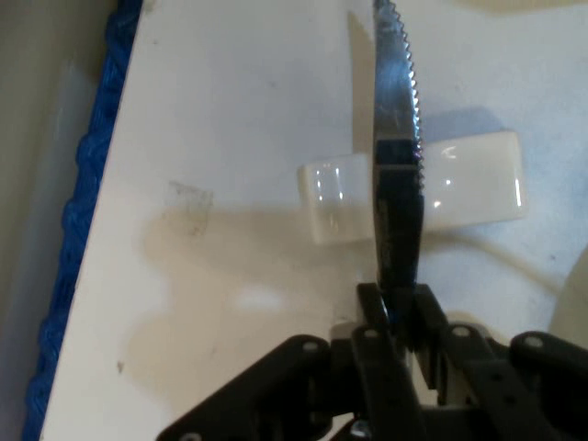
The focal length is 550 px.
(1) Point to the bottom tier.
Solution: I can't spot any bottom tier.
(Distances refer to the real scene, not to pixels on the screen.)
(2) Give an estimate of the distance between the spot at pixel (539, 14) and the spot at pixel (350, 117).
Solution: About 77 millimeters.
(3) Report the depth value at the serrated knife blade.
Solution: The serrated knife blade sits about 157 millimeters away.
